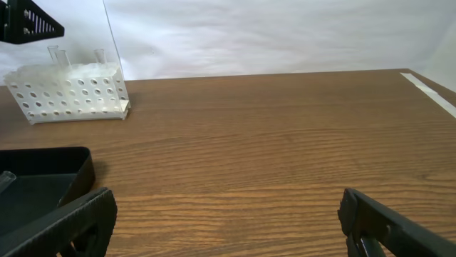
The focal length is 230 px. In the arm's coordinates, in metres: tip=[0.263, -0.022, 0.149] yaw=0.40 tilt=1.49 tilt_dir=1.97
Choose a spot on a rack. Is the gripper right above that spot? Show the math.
Rack: at (72, 91)
Where the gripper would land: below the image
Offset right in the image ~ -0.281 m
Offset up in the image ~ 0.310 m
Image right, in the arm's axes = (cos(yaw), sin(yaw)) = (cos(0.40), sin(0.40)) = (0.921, 0.389)
Image up, in the arm's axes = (-sin(yaw), cos(yaw)) = (-0.389, 0.921)
Move = offset right * image right + offset up * image up = -0.281 * (0.921, 0.389) + 0.310 * (-0.389, 0.921) = (-0.379, 0.176) m
Goal = tip + move = (0.263, -0.022) + (-0.379, 0.176) = (-0.116, 0.154) m
Length of the move = sqrt((-0.379)**2 + 0.176**2) = 0.418 m
Lined up (within 0.02 m)? 0.418 >= 0.02, so no
